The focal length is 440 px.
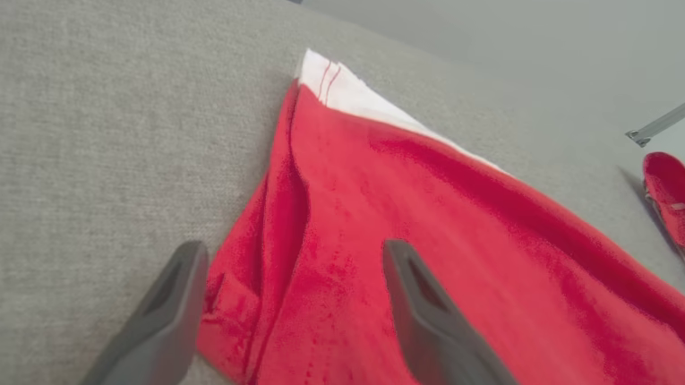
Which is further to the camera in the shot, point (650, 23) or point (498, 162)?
point (650, 23)

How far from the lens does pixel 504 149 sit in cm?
28.0

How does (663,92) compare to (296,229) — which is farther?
(663,92)

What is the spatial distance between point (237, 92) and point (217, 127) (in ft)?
0.08

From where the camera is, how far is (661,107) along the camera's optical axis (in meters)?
0.91

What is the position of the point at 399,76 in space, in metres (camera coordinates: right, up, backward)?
(0.033, 0.068, -0.262)

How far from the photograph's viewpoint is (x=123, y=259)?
0.367 ft

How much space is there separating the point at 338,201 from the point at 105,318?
0.259 feet

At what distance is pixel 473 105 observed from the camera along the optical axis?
0.29 m

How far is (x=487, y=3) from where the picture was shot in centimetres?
51.0

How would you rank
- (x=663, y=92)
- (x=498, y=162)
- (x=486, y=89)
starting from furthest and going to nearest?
(x=663, y=92), (x=486, y=89), (x=498, y=162)

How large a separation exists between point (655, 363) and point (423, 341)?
14.8 cm

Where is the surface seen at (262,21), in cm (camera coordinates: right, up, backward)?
(-4.0, 8.4, -21.4)

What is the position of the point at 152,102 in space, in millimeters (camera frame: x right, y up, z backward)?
(-66, 31, -146)

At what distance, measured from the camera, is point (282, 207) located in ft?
0.46

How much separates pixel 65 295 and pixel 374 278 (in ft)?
0.28

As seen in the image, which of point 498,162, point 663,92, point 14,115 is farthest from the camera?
point 663,92

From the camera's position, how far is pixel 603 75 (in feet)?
2.40

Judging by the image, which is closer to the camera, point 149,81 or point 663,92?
point 149,81

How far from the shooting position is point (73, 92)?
0.13 meters

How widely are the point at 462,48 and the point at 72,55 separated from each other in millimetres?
513

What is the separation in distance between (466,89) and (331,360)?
238 mm

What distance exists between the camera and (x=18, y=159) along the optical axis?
4.34 inches
